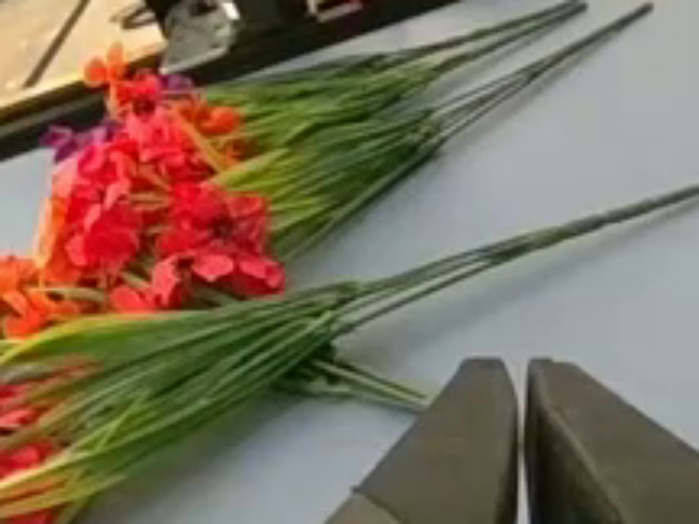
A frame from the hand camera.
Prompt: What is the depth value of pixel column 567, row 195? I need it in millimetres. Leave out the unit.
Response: 437

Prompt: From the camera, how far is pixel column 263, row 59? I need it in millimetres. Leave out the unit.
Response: 742

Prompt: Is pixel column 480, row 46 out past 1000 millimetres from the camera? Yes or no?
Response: no

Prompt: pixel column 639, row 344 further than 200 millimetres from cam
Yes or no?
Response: yes

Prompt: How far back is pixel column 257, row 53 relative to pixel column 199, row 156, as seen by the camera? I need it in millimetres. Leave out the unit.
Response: 239

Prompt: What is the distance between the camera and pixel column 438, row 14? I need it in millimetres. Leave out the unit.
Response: 695

